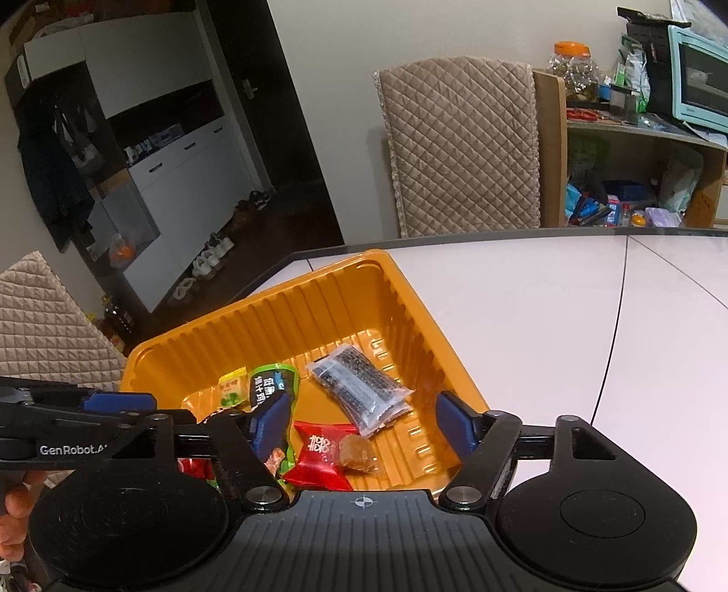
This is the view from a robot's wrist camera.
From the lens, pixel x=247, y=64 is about 2.15 meters away.
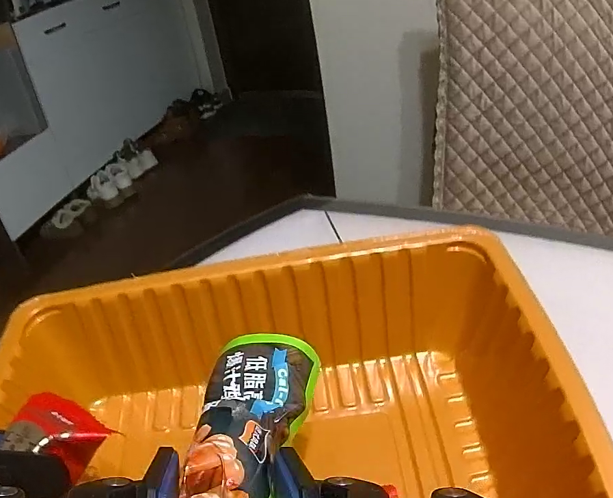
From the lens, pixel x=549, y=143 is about 0.87 meters away.
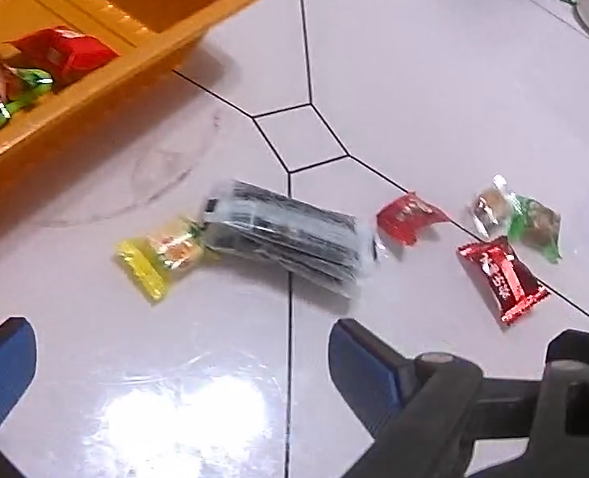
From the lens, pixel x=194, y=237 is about 0.29 meters away.
